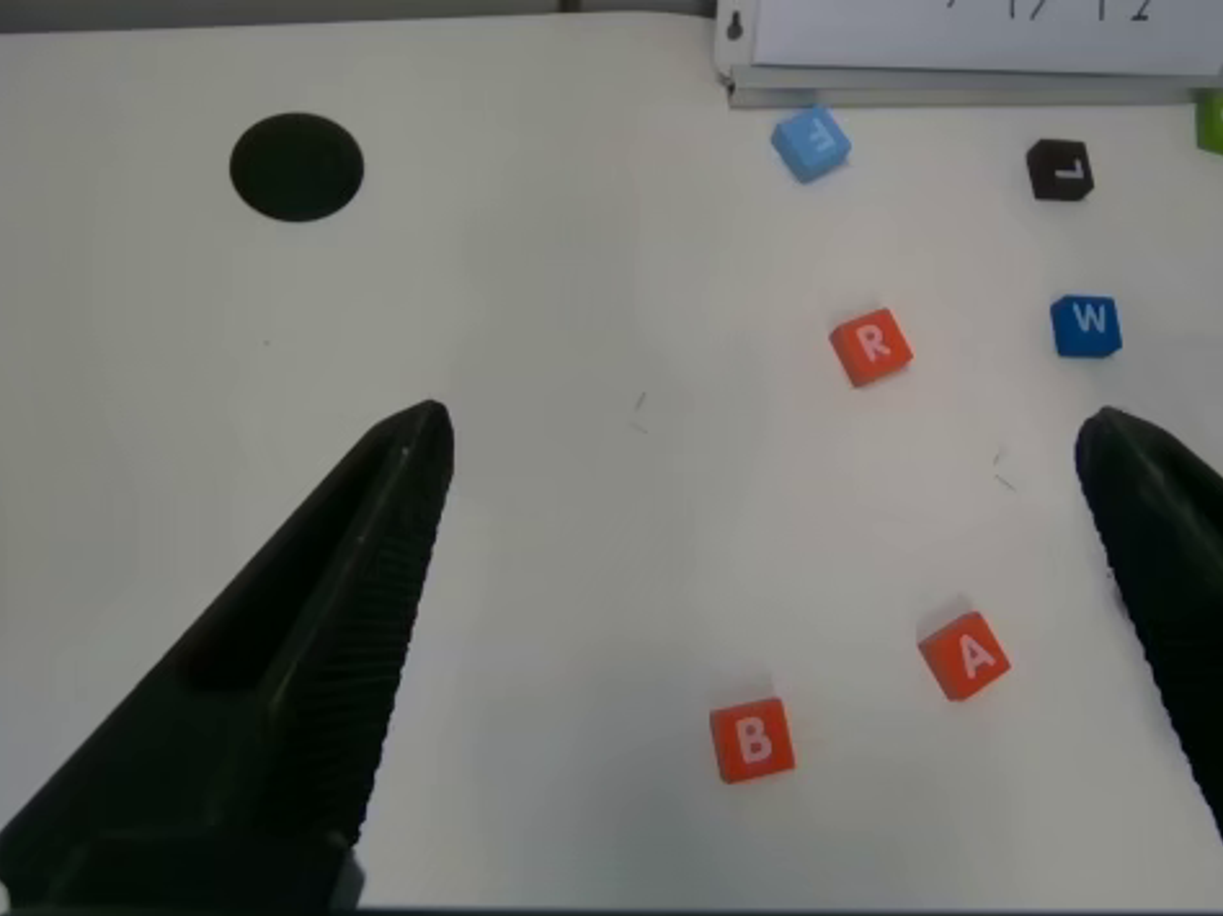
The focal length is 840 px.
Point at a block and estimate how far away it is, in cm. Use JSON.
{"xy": [746, 726], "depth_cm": 34.8}
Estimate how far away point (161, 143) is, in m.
0.38
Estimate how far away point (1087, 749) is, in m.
0.39
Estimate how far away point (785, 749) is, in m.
0.35
